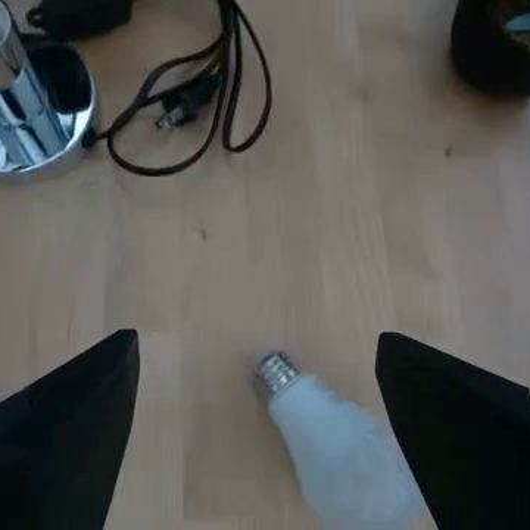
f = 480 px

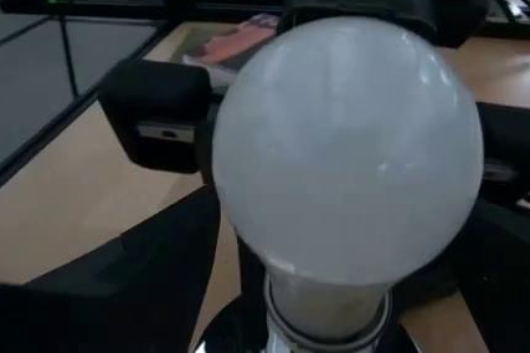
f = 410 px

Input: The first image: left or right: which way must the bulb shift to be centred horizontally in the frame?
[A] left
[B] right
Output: A
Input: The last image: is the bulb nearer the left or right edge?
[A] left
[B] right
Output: B
